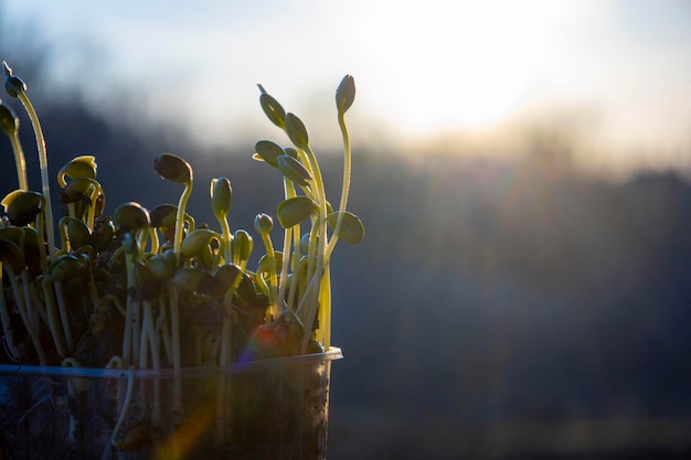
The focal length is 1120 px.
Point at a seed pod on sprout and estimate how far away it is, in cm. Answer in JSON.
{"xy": [272, 108], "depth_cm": 35.3}
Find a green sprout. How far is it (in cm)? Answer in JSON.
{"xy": [311, 210], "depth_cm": 34.4}
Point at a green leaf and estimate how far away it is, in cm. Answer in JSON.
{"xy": [295, 211], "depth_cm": 34.0}
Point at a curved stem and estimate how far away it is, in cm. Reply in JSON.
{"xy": [43, 171], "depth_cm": 35.3}
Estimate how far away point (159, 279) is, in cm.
30.5
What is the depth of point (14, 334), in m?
0.34
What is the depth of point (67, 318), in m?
0.34
